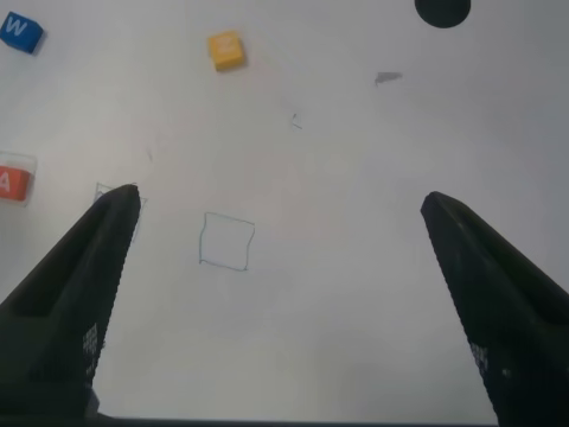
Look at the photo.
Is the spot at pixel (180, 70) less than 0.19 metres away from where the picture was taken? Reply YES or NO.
NO.
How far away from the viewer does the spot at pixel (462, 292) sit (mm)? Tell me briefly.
The estimated depth of the spot at pixel (462, 292) from the camera is 107 millimetres.
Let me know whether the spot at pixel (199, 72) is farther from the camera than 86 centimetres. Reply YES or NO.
NO.
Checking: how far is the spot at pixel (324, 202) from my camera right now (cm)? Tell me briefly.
From where the picture was taken, the spot at pixel (324, 202) is about 38.5 centimetres away.
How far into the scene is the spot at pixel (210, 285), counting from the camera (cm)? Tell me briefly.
In this image, the depth of the spot at pixel (210, 285) is roughly 36.6 centimetres.
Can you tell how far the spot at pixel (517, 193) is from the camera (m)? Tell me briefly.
From the lens, the spot at pixel (517, 193) is about 0.404 metres away.
